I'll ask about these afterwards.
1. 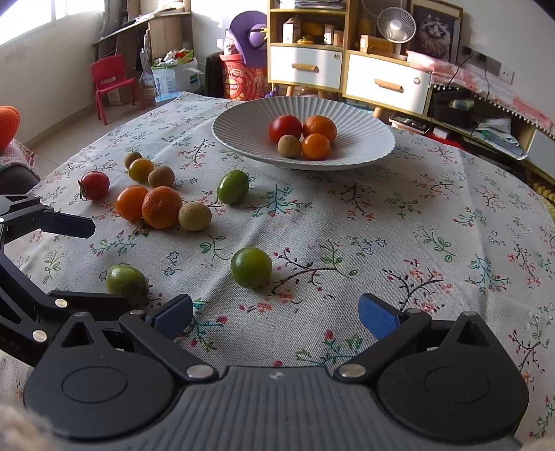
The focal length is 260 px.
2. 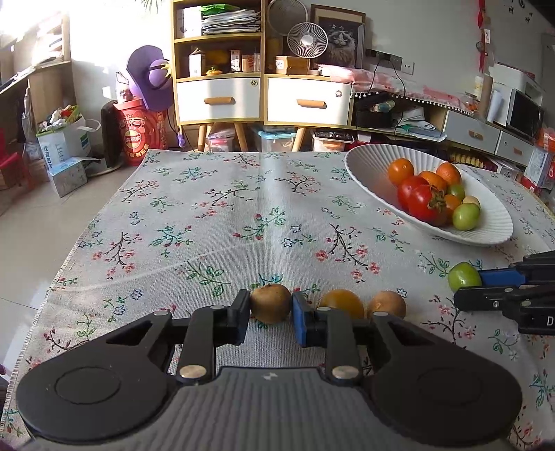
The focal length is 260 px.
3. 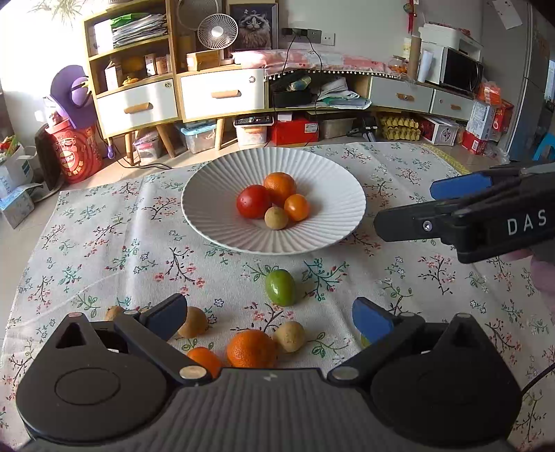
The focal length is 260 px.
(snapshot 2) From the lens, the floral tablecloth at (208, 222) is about 23.0 cm away.
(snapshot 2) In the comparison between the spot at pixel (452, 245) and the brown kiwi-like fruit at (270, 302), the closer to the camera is the brown kiwi-like fruit at (270, 302).
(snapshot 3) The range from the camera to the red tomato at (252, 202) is 28.0 cm.
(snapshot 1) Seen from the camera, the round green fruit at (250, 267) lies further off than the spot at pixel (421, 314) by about 7.3 cm.
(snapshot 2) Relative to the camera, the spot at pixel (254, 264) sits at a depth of 19.4 cm.
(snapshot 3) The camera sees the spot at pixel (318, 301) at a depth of 22.7 cm.
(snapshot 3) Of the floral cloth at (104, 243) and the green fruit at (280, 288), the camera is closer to the green fruit.
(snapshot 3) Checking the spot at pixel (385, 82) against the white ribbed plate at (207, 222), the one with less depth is the white ribbed plate at (207, 222).
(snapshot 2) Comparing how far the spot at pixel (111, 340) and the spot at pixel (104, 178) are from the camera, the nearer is the spot at pixel (111, 340).
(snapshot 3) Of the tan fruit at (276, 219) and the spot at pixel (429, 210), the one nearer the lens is the spot at pixel (429, 210).
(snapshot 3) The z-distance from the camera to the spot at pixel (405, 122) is 124.1 cm.
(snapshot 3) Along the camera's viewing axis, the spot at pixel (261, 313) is 22.2 cm out.
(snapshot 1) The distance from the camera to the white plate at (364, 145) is 26.7 cm.
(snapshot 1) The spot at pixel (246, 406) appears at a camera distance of 4.4 cm.
